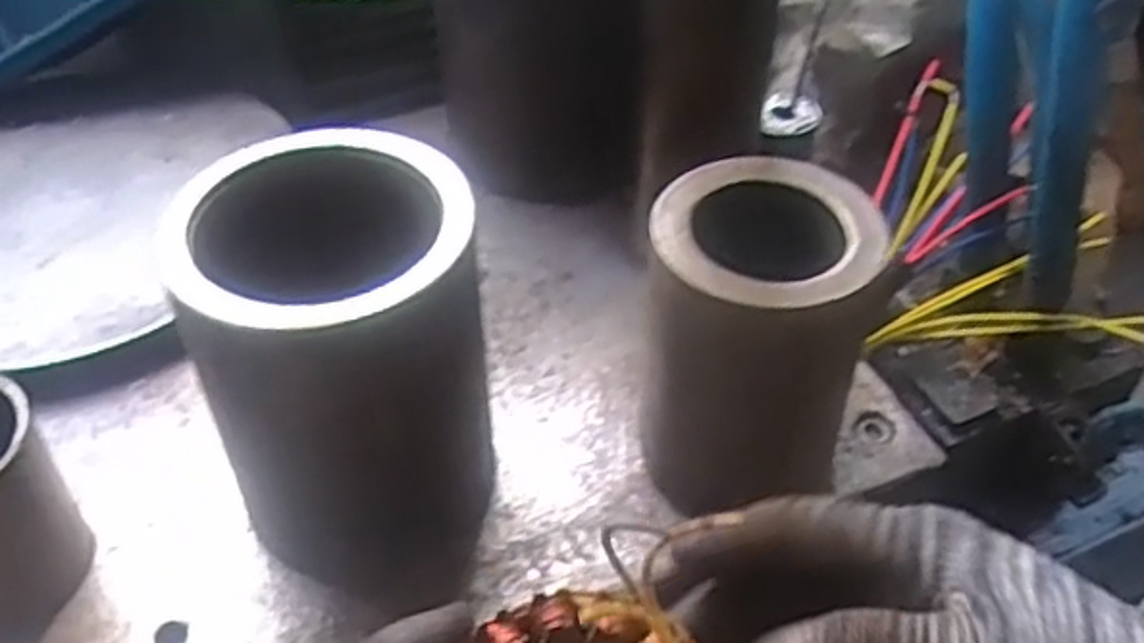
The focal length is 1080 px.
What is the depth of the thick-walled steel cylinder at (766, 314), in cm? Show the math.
Edges: (757, 155), (757, 501)
Real span: about 14.7 cm
Span in pixels = 501 - 155 = 346 px
Depth = focal length * real span / span in pixels = 1080 * 14.7 / 346 = 45.9 cm
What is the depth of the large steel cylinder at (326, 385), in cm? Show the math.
Edges: (331, 128), (331, 586)
Real span: about 18.3 cm
Span in pixels = 586 - 128 = 458 px
Depth = focal length * real span / span in pixels = 1080 * 18.3 / 458 = 43.2 cm
